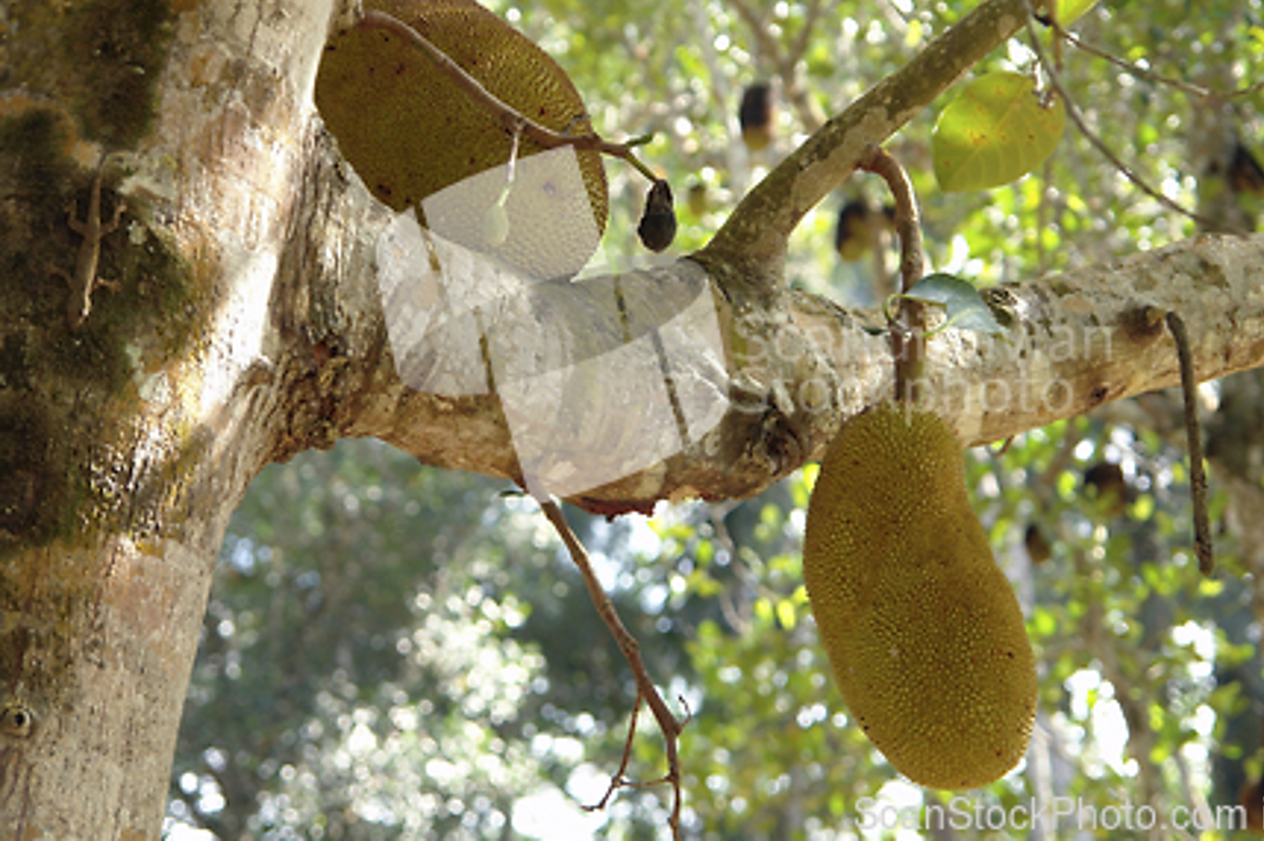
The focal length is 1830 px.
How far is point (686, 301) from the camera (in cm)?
161.2
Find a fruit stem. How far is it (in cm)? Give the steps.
Pixel: (495, 101)
Edge pixels: (363, 16), (654, 180)
Size in the image = sqrt((654 - 363)^2 + (180 - 16)^2) = 334 px
Actual size ≈ 27.2 cm
Distance = focal length * actual size / size in the image = 1830 * 27.2 / 334 = 149.0 cm
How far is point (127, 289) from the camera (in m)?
1.24
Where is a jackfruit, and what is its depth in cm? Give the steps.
Pixel: (918, 604)
Edge pixels: (862, 413), (968, 786)
Size in the image = sqrt((968 - 862)^2 + (786 - 413)^2) = 388 px
Actual size ≈ 36.2 cm
Distance = focal length * actual size / size in the image = 1830 * 36.2 / 388 = 170.7 cm
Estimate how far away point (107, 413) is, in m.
1.21
